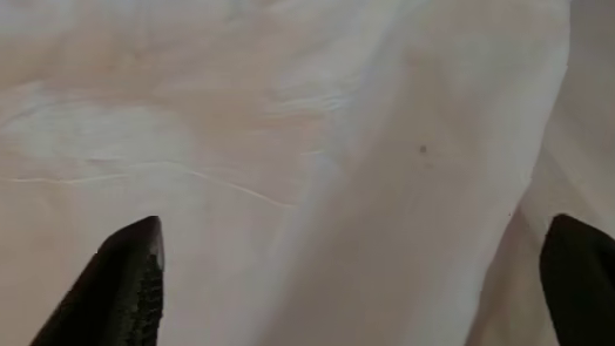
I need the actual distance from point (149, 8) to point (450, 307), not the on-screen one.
22.3 cm
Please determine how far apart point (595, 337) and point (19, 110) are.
22.5 cm
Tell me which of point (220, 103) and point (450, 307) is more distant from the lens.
point (220, 103)
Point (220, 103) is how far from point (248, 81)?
1.1 cm
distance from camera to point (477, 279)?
17.5 cm
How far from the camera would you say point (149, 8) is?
34.5 cm
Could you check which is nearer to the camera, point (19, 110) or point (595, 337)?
point (595, 337)
